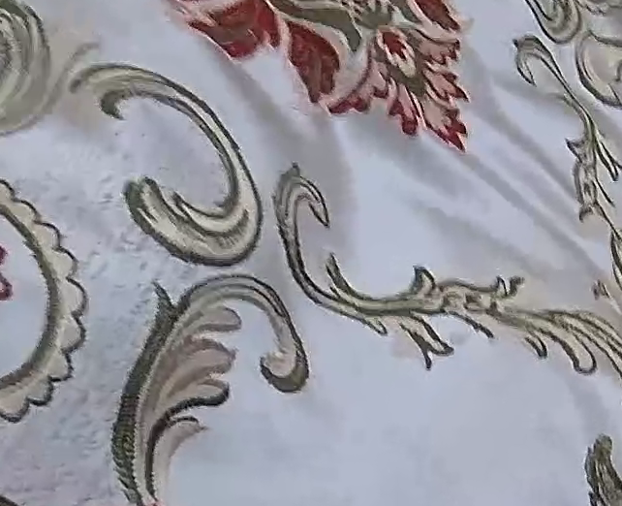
> Distance of the point at (167, 253) from the lens? Roughly is fine.
Approximately 19 cm
> Estimate depth: the point at (349, 240). Roughly is fine.
Approximately 24 cm
> I wonder if the point at (424, 477) is further away from the camera than the point at (611, 370).
No
> Please tell me the depth of the point at (298, 284) as seen from the camera. Roughly is fine.
Approximately 22 cm
